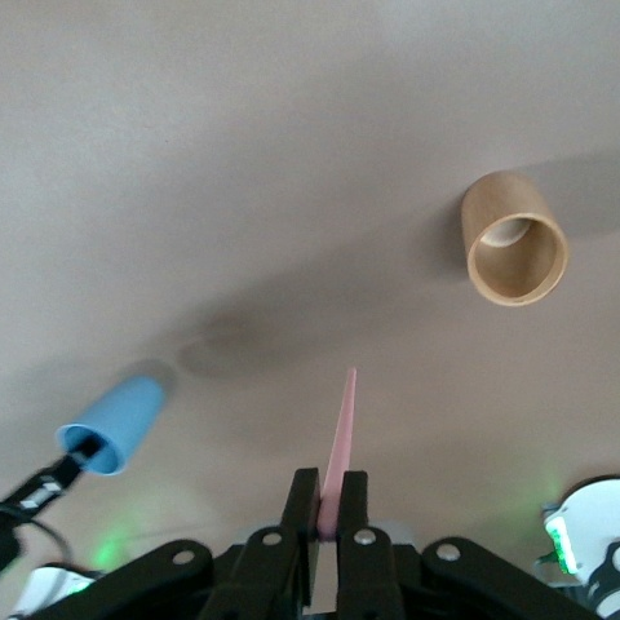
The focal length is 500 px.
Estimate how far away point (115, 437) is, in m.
0.540
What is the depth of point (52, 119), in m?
0.515
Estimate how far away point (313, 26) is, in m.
0.443
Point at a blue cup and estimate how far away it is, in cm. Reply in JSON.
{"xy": [119, 419], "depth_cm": 56.4}
